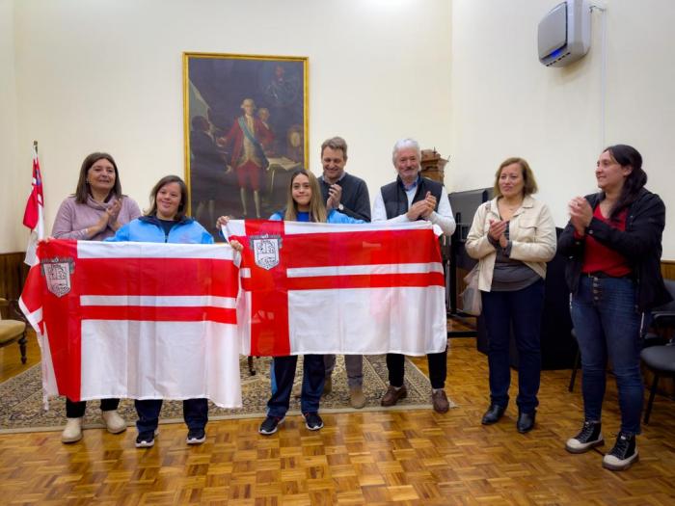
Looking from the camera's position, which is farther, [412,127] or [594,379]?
[412,127]

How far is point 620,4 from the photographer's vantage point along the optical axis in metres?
3.85

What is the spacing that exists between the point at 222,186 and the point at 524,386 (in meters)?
4.89

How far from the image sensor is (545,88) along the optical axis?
484 cm

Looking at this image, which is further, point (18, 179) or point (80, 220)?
point (18, 179)

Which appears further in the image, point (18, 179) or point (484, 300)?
point (18, 179)

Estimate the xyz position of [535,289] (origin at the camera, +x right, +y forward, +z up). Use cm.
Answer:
(108, 276, -20)

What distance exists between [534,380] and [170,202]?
87.0 inches

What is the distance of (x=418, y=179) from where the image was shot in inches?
125

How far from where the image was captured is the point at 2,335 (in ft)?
12.2

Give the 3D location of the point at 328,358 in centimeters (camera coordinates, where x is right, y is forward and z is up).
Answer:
(-6, 340, -71)

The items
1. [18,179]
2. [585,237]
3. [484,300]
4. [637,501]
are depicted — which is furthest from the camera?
[18,179]

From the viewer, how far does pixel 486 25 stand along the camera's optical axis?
6.00 meters

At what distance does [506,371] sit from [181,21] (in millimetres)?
6017

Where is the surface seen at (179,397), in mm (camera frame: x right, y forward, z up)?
(-810, 2598, -743)

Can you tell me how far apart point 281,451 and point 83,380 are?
110cm

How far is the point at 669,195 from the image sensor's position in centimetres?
339

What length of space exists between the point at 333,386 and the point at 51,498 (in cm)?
198

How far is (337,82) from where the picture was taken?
22.6 feet

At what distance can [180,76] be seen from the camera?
6.64m

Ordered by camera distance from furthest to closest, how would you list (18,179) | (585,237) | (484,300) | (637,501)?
(18,179), (484,300), (585,237), (637,501)

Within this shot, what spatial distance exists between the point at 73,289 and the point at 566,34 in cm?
413

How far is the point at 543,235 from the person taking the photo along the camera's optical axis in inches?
107
